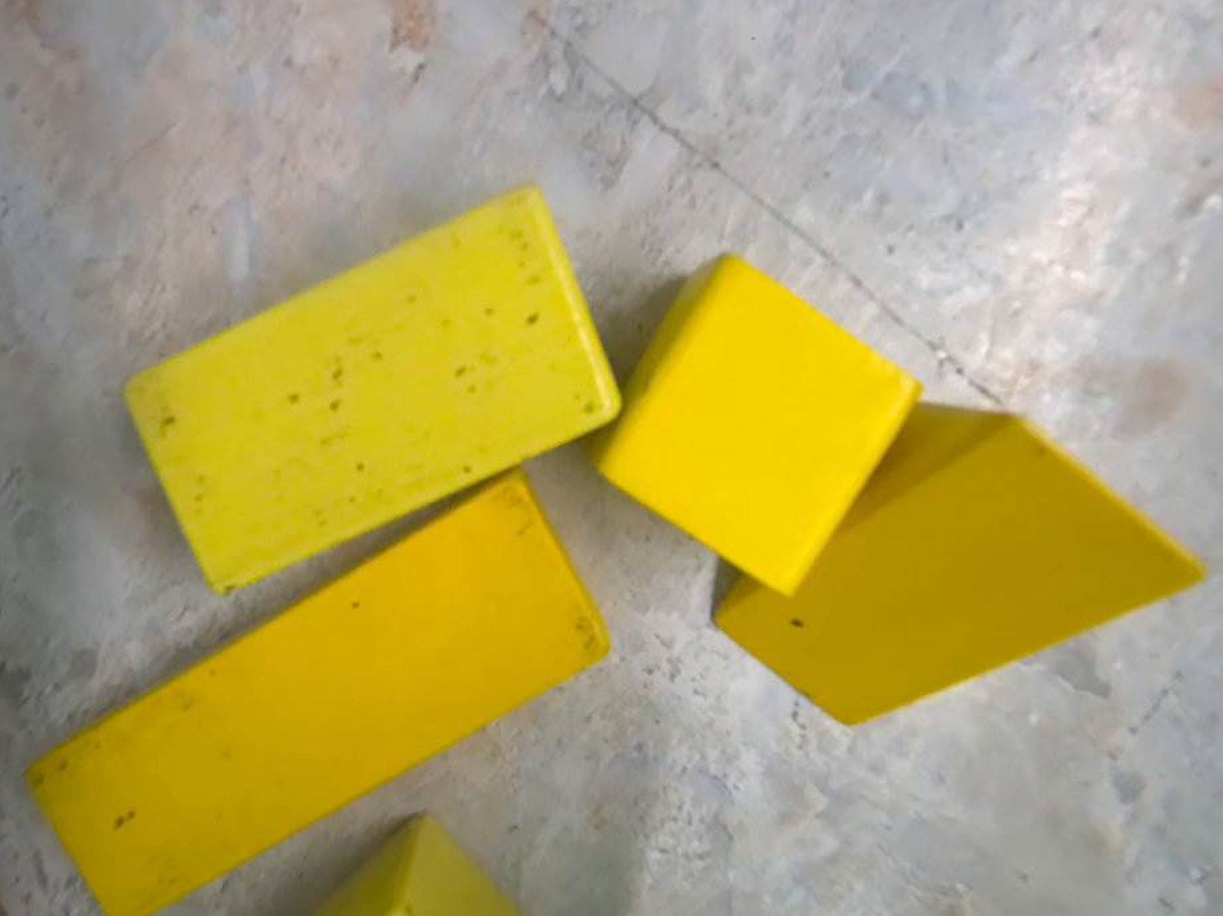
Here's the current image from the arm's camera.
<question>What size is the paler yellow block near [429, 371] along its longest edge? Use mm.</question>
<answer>About 58mm.</answer>
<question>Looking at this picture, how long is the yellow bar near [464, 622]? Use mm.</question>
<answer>89mm, roughly.</answer>
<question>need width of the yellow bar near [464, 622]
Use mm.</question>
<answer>It's about 28mm across.</answer>
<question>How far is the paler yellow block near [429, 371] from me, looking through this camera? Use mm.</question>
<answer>I'd say 114mm.</answer>
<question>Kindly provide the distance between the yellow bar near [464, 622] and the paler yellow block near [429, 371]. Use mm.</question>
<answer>Looks like 37mm.</answer>
